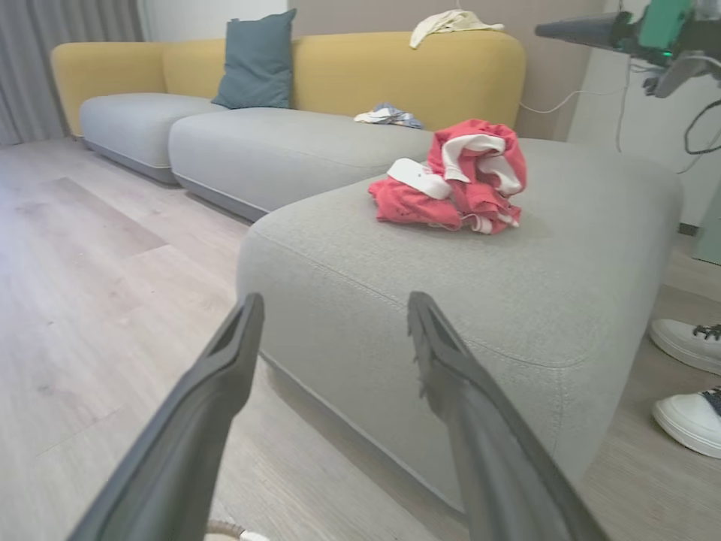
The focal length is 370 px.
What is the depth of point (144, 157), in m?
1.75
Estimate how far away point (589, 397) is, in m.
0.35
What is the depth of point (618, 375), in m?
0.39
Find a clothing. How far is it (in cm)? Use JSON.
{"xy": [461, 181], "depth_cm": 48.5}
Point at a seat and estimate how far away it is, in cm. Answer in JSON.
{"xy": [544, 285], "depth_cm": 41.8}
